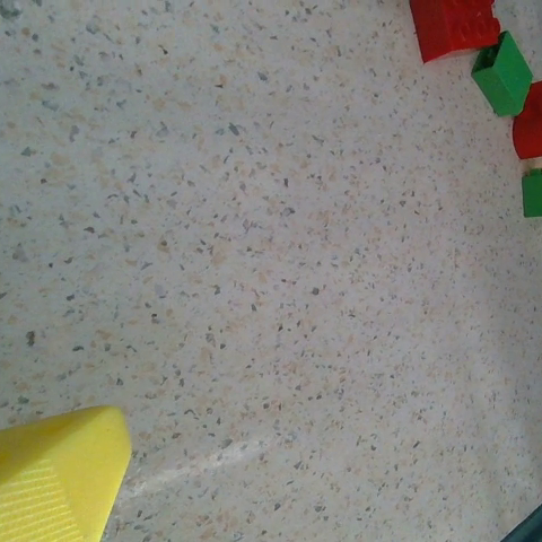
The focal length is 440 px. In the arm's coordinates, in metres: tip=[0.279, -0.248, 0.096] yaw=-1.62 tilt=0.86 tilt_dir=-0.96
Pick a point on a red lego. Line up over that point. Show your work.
Red lego: pixel (448, 25)
Going straight down, the gripper lands at: (185, 368)
Offset right in the image ≈ 0.124 m
Offset up in the image ≈ 0.160 m
Image right, in the arm's axes = (cos(yaw), sin(yaw)) = (cos(-1.62), sin(-1.62)) = (-0.049, -0.999)
Image up, in the arm's axes = (-sin(yaw), cos(yaw)) = (0.999, -0.049)
Move = offset right · image right + offset up · image up = 0.124 · (-0.049, -0.999) + 0.160 · (0.999, -0.049) = (0.154, -0.132) m
Target = tip + move = (0.279, -0.248) + (0.154, -0.132) = (0.433, -0.380) m
Distance to move = √(0.154² + (-0.132)²) = 0.203 m
Lined up before moving (within 0.02 m)? 0.203 ≥ 0.02, so no
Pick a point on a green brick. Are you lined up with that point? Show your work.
Green brick: pixel (501, 73)
Going straight down, the gripper lands at: (185, 368)
Offset right in the image ≈ 0.182 m
Offset up in the image ≈ 0.154 m
Image right, in the arm's axes = (cos(yaw), sin(yaw)) = (cos(-1.62), sin(-1.62)) = (-0.049, -0.999)
Image up, in the arm's axes = (-sin(yaw), cos(yaw)) = (0.999, -0.049)
Move = offset right · image right + offset up · image up = 0.182 · (-0.049, -0.999) + 0.154 · (0.999, -0.049) = (0.145, -0.189) m
Target = tip + move = (0.279, -0.248) + (0.145, -0.189) = (0.424, -0.437) m
Distance to move = √(0.145² + (-0.189)²) = 0.238 m
Lined up (within 0.02 m)? 0.238 ≥ 0.02, so no
